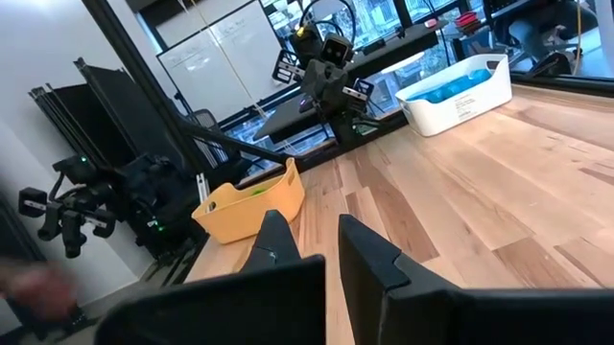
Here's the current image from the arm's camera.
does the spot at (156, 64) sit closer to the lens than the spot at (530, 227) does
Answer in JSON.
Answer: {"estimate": false}
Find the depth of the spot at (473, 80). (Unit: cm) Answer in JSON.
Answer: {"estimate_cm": 59.5}
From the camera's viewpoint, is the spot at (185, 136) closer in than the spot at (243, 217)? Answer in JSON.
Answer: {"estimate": false}
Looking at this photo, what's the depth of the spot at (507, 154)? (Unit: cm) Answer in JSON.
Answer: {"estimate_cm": 43.2}
